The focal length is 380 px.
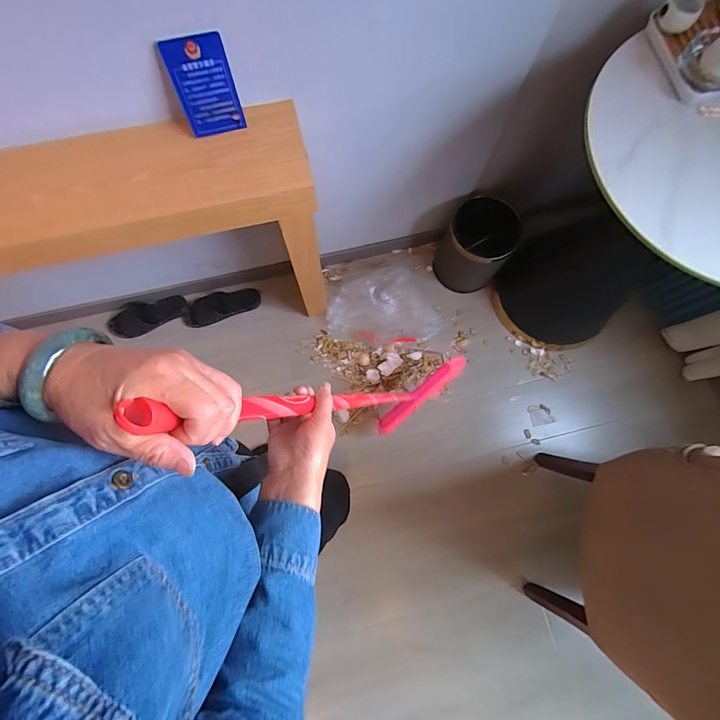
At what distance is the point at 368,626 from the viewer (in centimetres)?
109.4

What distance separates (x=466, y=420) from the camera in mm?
1226

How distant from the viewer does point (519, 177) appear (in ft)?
3.538

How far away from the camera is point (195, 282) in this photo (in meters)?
1.309

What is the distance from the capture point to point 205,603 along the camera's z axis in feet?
0.861

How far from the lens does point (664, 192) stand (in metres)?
0.617

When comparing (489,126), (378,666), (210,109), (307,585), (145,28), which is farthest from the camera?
(378,666)

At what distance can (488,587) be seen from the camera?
108.5 centimetres

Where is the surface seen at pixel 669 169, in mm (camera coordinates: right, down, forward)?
(502, -309, 618)

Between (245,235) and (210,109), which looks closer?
(210,109)

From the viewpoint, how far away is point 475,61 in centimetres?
74.9

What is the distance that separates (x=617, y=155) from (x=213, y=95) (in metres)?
0.693

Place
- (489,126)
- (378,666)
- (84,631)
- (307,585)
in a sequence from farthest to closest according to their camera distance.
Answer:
(378,666), (489,126), (307,585), (84,631)

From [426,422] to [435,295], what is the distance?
438 millimetres

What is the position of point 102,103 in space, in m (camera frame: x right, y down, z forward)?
(-0.477, -0.476, 0.707)

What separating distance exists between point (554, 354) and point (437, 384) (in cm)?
43.5

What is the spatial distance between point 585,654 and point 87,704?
120.0 cm

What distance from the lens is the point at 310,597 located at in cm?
35.2

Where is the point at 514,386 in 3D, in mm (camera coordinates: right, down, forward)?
(497, 85, 1226)

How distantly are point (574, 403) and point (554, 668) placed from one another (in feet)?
2.310

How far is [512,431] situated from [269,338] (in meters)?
0.859

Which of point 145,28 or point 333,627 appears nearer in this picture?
point 145,28

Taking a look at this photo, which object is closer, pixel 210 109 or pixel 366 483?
pixel 210 109
